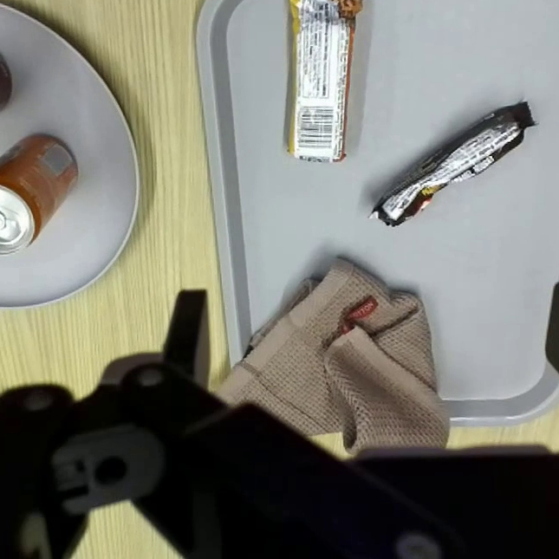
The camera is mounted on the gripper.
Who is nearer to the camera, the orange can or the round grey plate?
The orange can.

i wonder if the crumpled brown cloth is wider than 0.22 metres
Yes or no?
No.

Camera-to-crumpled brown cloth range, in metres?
0.542 metres.

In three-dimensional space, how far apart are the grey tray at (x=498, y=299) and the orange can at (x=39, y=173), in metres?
0.390 metres.

